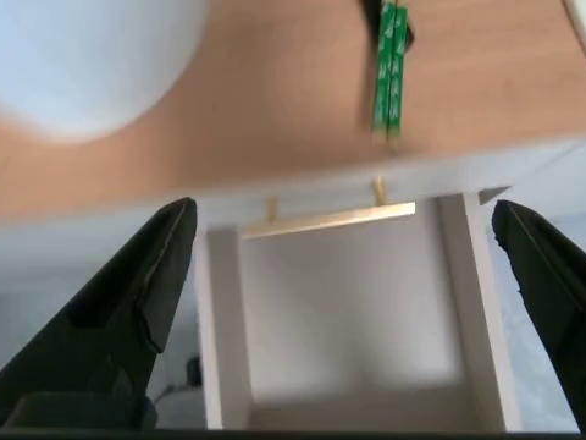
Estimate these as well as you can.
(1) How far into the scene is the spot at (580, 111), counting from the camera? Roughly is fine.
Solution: 20 cm
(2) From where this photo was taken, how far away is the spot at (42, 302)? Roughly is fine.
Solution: 105 cm
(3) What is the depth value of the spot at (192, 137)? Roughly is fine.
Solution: 23 cm
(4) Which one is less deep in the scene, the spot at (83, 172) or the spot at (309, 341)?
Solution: The spot at (83, 172)
